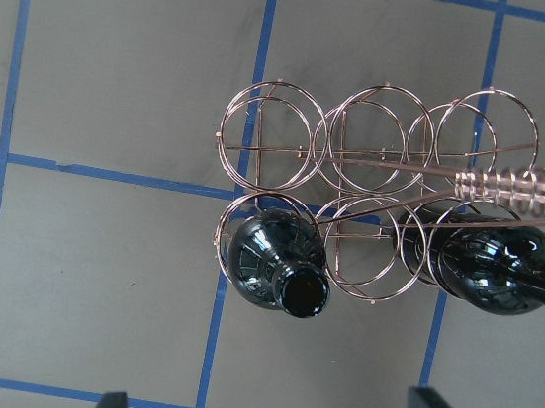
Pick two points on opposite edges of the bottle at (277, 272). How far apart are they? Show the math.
Physical size ≈ 7.2 cm
Edge pixels: (267, 307), (295, 213)
Size in the image = sqrt((295 - 267)^2 + (307 - 213)^2) = 98 px
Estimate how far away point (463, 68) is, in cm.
47.2
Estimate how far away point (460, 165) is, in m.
0.481
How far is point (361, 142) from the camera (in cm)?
47.5
